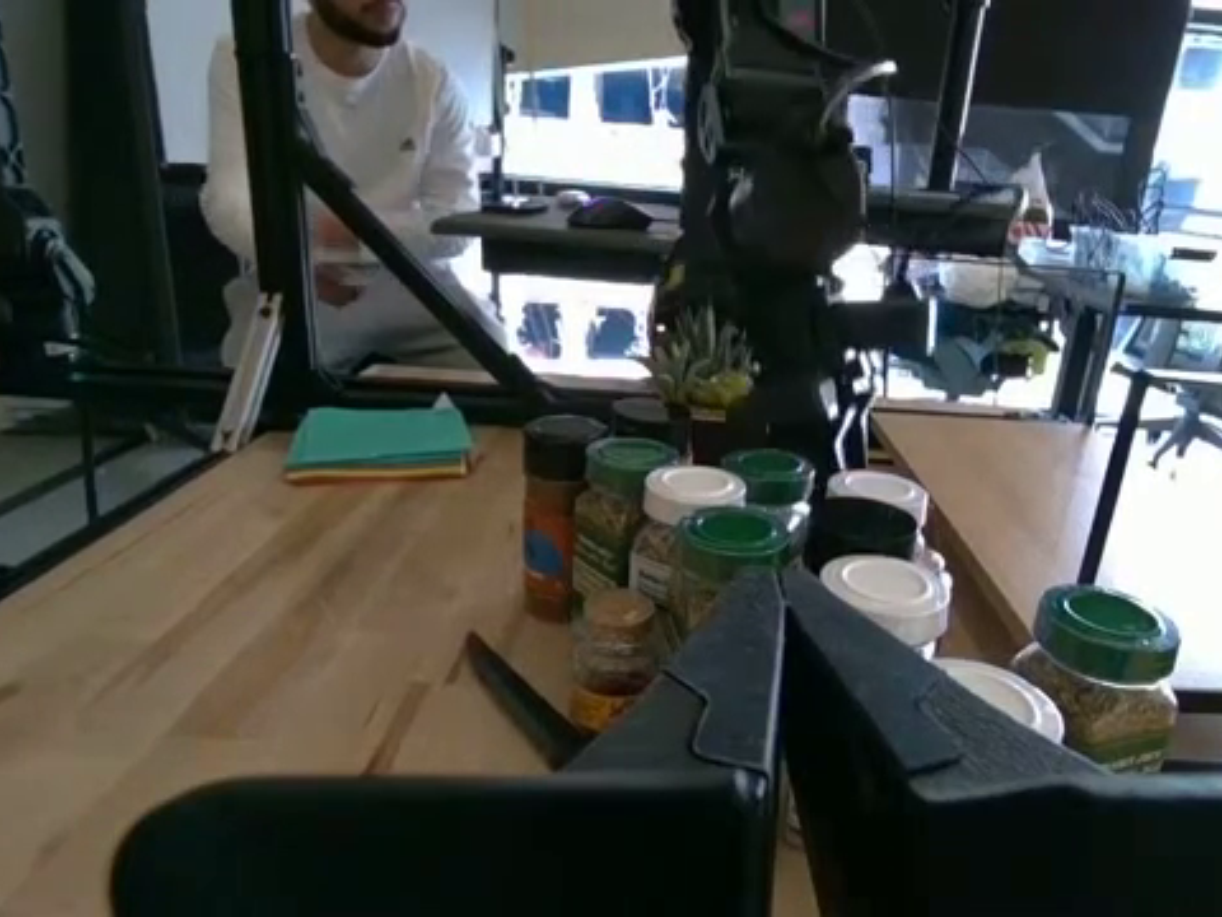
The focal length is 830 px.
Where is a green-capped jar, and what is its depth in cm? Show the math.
Location: (1101, 658)
Endpoints: (1032, 645), (1177, 708)
Apparent span = √((1177 - 1032)² + (708 - 645)²) = 158 px
Actual span ≈ 5.1 cm
Distance from the camera = focal length · actual span / apparent span = 830 · 5.1 / 158 = 26.8 cm
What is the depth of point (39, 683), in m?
0.361
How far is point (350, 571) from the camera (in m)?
0.472
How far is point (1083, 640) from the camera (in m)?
0.270
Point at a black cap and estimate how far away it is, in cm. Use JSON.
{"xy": [563, 434], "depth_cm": 41.8}
